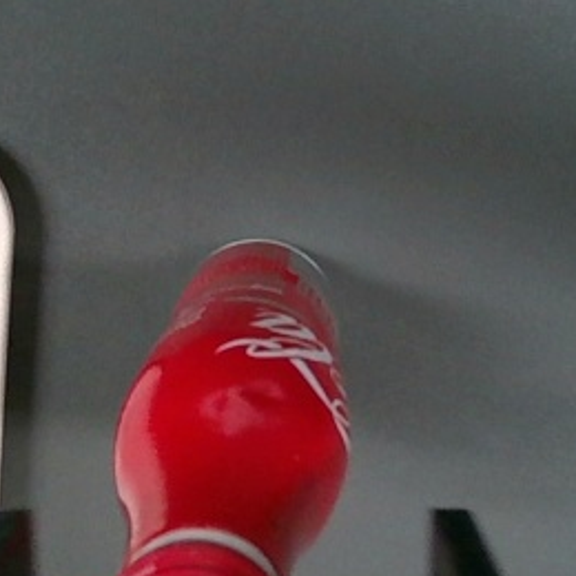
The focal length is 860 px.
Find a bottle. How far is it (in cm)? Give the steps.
Location: (231, 435)
Endpoints: (121, 496), (325, 521)
Size in the image = sqrt((325 - 121)^2 + (521 - 496)^2) = 206 px
Real size ≈ 3.9 cm
Distance = focal length * real size / size in the image = 860 * 3.9 / 206 = 16.3 cm
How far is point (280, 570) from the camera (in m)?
0.13
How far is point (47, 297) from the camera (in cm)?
29.2
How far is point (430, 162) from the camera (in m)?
0.28
